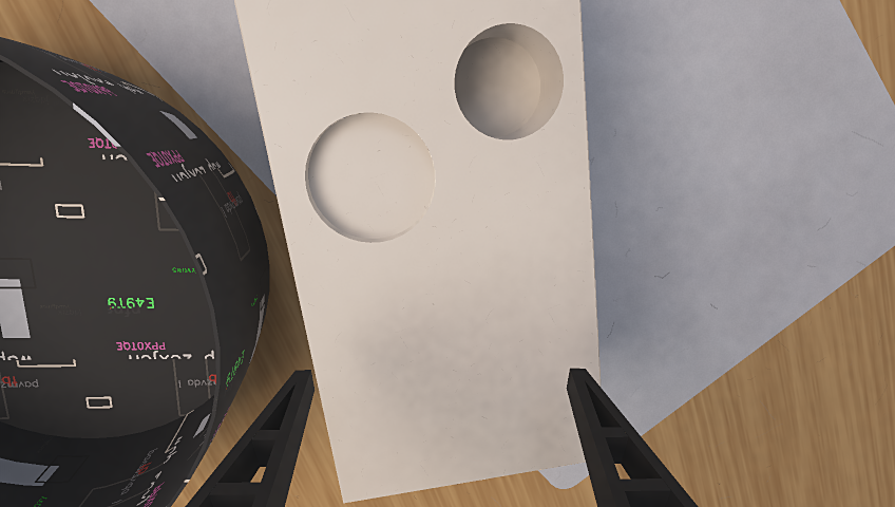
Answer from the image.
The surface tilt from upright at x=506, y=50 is 90 deg.
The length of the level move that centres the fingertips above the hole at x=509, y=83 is 8.2 centimeters.
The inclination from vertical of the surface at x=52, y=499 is 4 deg.
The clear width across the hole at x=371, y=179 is 3.9 centimeters.
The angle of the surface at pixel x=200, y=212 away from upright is 1 deg.
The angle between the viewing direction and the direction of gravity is 16 deg.
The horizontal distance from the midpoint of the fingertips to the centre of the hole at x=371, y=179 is 5.4 centimeters.
